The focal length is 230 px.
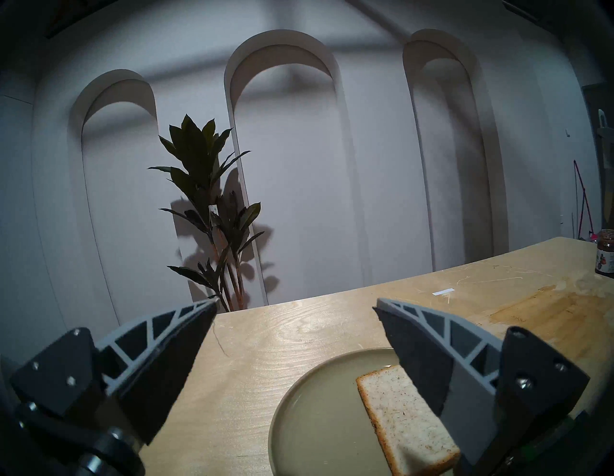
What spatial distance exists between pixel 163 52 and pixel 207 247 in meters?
1.415

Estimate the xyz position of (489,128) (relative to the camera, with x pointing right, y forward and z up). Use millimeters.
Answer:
(1600, 1726, 918)

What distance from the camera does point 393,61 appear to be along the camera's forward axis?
1.519 m

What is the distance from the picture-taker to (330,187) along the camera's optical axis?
5.813 ft

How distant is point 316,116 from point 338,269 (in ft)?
3.904

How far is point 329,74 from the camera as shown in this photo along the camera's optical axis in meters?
1.677

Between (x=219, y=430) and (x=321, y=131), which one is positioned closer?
(x=219, y=430)

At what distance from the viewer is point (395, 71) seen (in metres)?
1.530

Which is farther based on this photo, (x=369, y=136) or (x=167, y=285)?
(x=167, y=285)

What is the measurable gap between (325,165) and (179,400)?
1702mm

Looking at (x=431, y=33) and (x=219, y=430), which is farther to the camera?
(x=431, y=33)

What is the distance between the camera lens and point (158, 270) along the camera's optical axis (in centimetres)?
171.5

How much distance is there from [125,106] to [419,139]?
2345 millimetres

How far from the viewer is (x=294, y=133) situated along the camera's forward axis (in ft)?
5.604

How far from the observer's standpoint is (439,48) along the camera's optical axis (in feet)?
5.624

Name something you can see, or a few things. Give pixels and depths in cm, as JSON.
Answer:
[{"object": "bread", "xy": [405, 422], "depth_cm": 16.3}, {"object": "plate", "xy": [315, 416], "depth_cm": 20.4}]

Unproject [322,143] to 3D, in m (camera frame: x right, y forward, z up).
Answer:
(0.152, 1.731, 0.699)

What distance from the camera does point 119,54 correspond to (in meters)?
1.322
